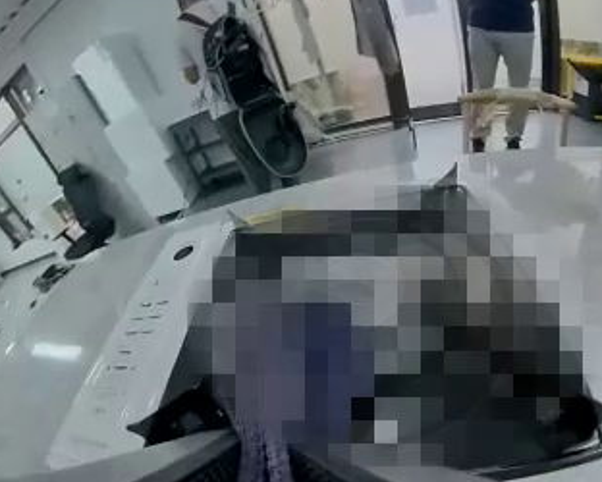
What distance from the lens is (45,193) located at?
3.12 m

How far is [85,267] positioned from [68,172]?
103.93 inches

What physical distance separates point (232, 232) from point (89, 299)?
342 millimetres

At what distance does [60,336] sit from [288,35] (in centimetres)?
269.5

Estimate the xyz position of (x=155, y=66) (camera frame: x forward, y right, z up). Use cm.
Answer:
(223.2, -120.7, 156.4)

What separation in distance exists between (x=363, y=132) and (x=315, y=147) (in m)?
0.47

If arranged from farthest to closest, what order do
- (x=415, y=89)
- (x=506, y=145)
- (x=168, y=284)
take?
(x=415, y=89) > (x=506, y=145) > (x=168, y=284)

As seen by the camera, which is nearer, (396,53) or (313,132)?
(396,53)

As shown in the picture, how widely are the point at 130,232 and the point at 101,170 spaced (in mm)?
728

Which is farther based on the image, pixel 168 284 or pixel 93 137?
pixel 93 137

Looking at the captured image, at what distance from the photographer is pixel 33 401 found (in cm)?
25.3

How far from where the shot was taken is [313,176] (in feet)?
7.50

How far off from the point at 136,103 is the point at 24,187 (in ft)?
8.93

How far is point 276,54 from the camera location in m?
2.38

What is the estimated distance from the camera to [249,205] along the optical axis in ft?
1.71

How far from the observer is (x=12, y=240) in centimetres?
371.1

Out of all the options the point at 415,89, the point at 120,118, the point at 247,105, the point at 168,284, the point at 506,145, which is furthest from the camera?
the point at 415,89

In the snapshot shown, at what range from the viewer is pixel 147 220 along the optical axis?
272.9 cm

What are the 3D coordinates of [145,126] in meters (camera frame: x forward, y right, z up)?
(2.133, -1.214, 0.961)

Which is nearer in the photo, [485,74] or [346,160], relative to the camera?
[485,74]

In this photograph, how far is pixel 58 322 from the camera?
392mm

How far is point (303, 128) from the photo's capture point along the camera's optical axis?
2.40 m

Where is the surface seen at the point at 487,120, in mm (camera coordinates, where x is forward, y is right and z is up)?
(924, 639, 427)
